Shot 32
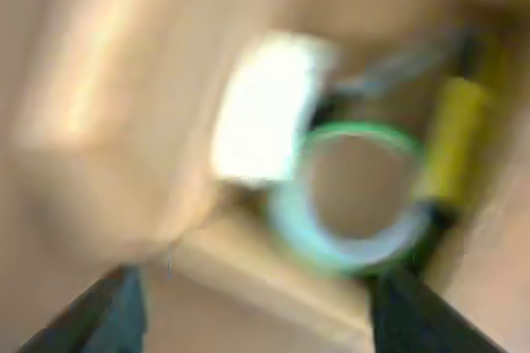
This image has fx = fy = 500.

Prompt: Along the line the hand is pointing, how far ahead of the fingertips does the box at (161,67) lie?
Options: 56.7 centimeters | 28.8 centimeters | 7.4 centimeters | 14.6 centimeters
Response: 28.8 centimeters

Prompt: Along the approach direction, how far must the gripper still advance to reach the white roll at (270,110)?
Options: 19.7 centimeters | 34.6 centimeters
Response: 19.7 centimeters

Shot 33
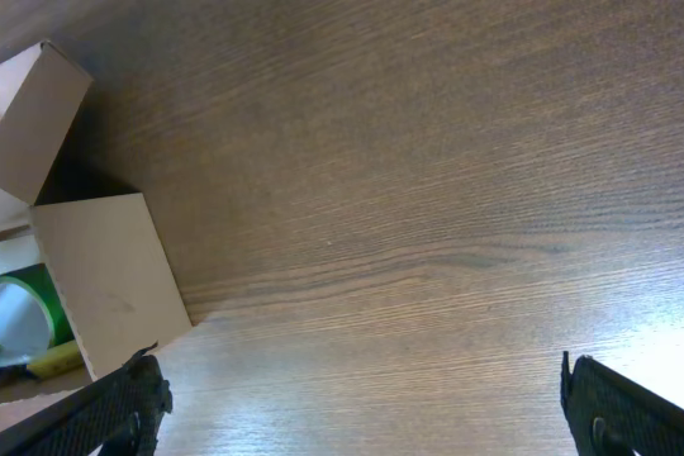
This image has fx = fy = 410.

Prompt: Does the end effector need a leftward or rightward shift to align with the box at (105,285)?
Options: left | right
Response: left

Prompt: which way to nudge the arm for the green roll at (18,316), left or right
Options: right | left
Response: left

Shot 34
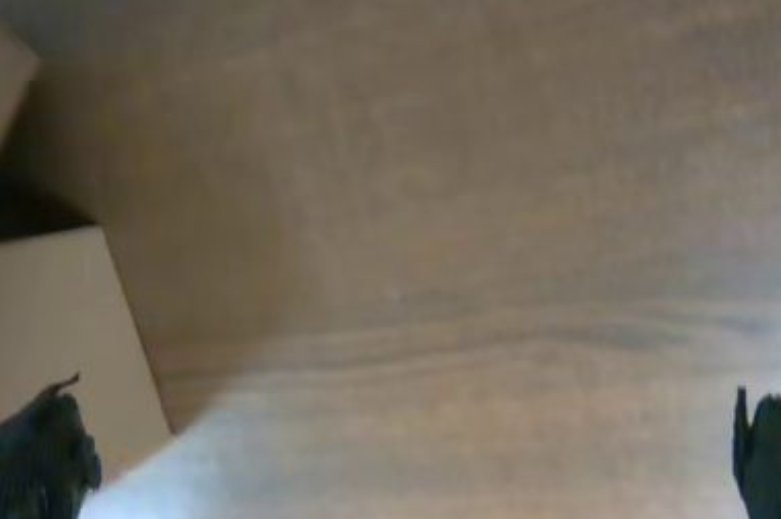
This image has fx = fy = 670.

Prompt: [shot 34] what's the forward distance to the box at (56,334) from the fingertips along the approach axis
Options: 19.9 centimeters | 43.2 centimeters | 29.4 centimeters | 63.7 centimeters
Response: 19.9 centimeters

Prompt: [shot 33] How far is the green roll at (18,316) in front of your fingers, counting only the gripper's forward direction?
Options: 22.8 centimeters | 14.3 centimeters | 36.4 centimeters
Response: 22.8 centimeters

